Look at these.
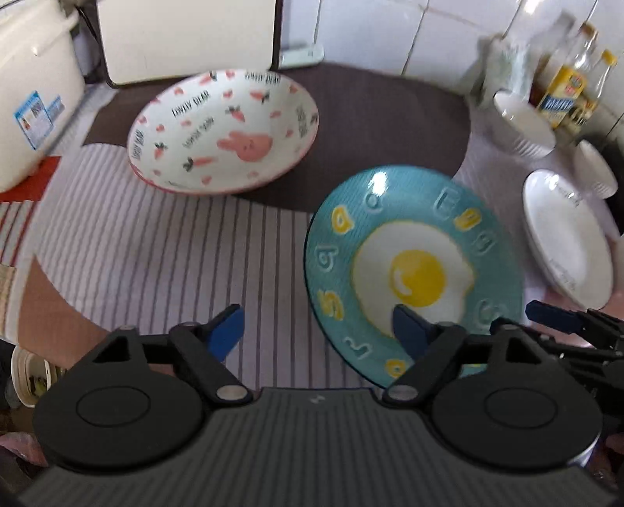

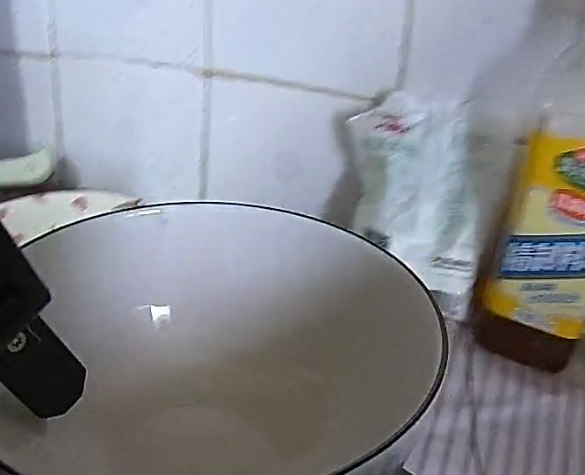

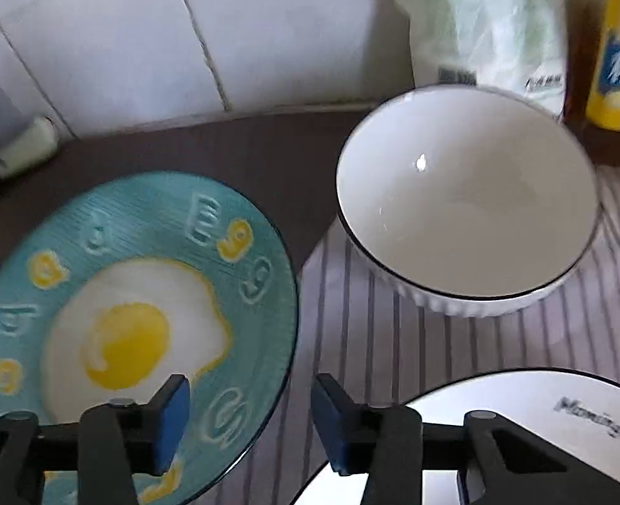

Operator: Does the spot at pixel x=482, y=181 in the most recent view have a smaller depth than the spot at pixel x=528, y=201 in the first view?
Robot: Yes
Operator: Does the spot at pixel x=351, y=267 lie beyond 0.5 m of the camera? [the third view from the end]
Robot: No
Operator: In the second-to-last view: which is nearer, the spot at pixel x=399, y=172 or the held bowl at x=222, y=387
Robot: The held bowl at x=222, y=387
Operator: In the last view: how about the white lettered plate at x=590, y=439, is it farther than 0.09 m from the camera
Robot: Yes
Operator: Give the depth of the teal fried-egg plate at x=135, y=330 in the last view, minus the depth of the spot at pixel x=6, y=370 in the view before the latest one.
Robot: 0.120 m
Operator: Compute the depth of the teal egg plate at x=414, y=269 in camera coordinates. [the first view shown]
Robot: ~0.229 m
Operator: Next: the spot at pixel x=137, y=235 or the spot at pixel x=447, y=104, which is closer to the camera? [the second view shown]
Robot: The spot at pixel x=137, y=235
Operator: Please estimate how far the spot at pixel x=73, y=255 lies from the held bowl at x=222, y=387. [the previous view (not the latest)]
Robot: ~0.052 m
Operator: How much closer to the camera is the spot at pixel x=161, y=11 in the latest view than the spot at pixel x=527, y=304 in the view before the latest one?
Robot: 0.141 m
